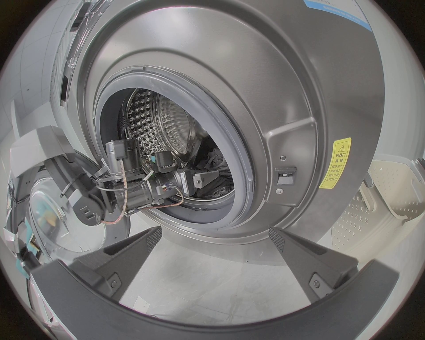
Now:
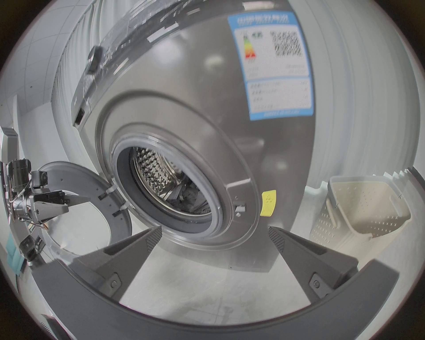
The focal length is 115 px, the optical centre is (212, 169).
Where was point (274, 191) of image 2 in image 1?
[349, 141]
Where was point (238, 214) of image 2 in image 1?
[279, 190]
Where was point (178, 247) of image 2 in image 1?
[185, 238]
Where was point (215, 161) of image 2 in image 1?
[249, 81]
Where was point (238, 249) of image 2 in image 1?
[263, 242]
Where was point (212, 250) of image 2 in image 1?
[227, 243]
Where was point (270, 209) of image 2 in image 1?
[336, 175]
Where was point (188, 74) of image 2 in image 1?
out of view
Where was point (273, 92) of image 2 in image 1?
out of view
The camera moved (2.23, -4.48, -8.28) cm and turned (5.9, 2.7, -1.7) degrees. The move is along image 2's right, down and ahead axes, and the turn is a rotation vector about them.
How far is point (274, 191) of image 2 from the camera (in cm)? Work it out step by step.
Same point in image 1: (349, 141)
Lens distortion: too large to triangulate
Depth: about 14.8 cm
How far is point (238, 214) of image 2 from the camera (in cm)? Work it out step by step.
Same point in image 1: (279, 190)
Lens distortion: too large to triangulate
Depth: about 20.3 cm
